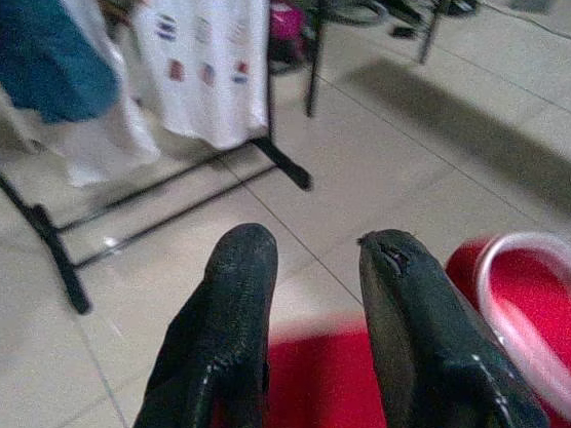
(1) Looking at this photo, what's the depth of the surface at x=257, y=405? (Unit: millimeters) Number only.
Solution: 66
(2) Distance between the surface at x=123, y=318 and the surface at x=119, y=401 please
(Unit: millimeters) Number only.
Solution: 173
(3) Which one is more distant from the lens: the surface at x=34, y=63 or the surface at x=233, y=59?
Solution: surface at x=233, y=59
